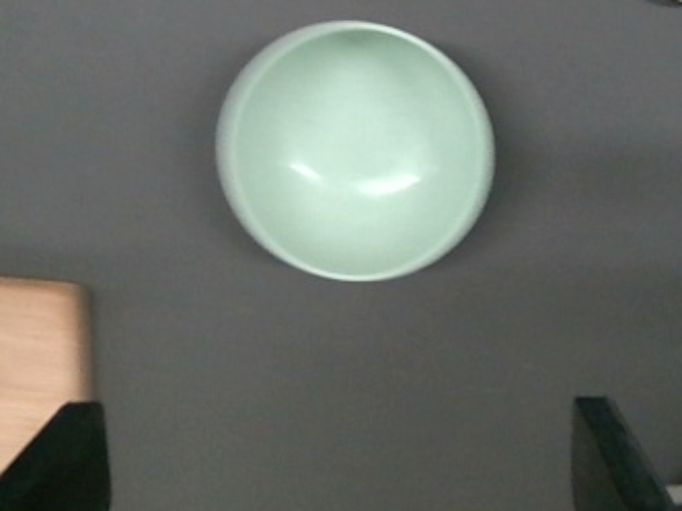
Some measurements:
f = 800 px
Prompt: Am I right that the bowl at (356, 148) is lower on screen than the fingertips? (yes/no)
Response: no

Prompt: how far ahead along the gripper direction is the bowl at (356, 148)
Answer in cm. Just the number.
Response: 29.3

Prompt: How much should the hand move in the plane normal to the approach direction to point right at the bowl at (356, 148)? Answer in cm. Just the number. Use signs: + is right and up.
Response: (-1.1, 3.8)

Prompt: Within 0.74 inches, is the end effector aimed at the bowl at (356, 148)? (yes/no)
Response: no

